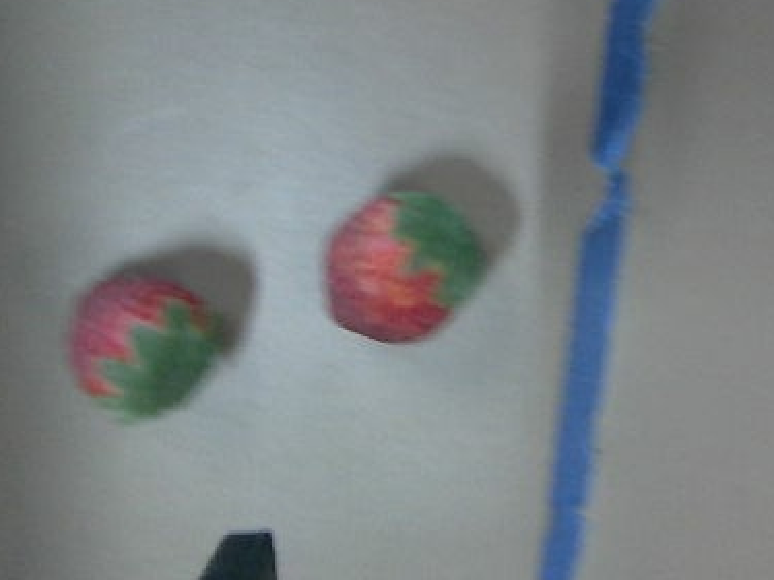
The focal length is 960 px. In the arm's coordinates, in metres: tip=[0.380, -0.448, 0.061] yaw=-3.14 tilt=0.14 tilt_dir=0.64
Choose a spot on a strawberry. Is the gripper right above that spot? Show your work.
Strawberry: at (401, 256)
Going straight down, the gripper lands at: (575, 399)
Error right in the picture ≈ -0.033 m
Error up in the picture ≈ 0.041 m
Picture right, in the arm's axes = (cos(yaw), sin(yaw)) = (cos(-3.14), sin(-3.14)) = (-1.000, -0.002)
Picture up, in the arm's axes = (-sin(yaw), cos(yaw)) = (0.002, -1.000)
Move = error right · picture right + error up · picture up = -0.033 · (-1.000, -0.002) + 0.041 · (0.002, -1.000) = (0.033, -0.041) m
Goal = tip + move = (0.380, -0.448) + (0.033, -0.041) = (0.413, -0.489) m
Distance to move = √(0.033² + (-0.041)²) = 0.053 m
Lined up (within 0.02 m)? 0.053 ≥ 0.02, so no
